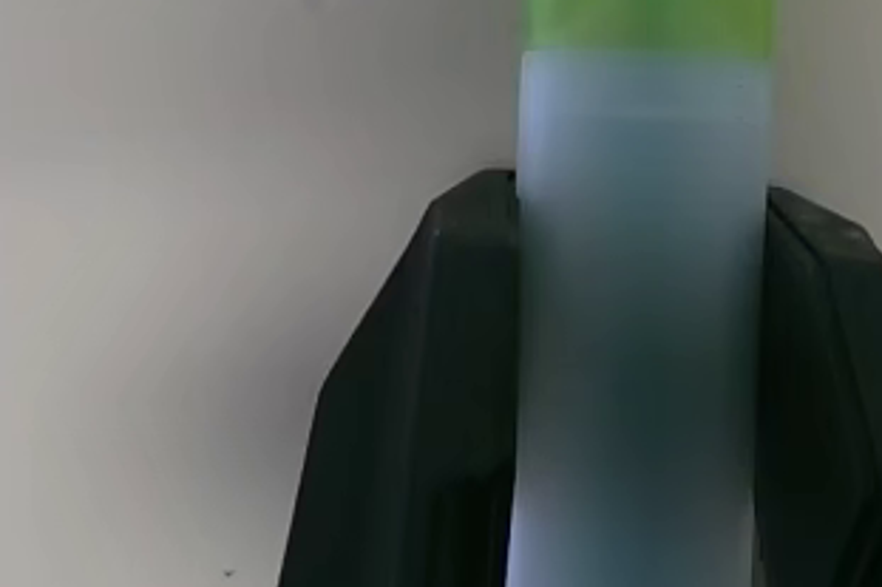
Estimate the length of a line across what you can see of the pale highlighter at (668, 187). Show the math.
Physical size ≈ 2.4 cm
Opposite edges: (516, 181), (768, 191)
Apparent size = √((768 − 516)² + (191 − 181)²) = 252 px
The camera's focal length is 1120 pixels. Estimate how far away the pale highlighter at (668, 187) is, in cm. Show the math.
Distance = focal length × physical size / apparent size = 1120 × 2.4 / 252 = 10.7 cm
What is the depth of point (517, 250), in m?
0.098
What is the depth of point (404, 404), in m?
0.083
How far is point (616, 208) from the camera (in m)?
0.106
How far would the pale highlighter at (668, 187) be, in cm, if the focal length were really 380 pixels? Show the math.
Distance = focal length × physical size / apparent size = 380 × 2.4 / 252 = 3.6 cm
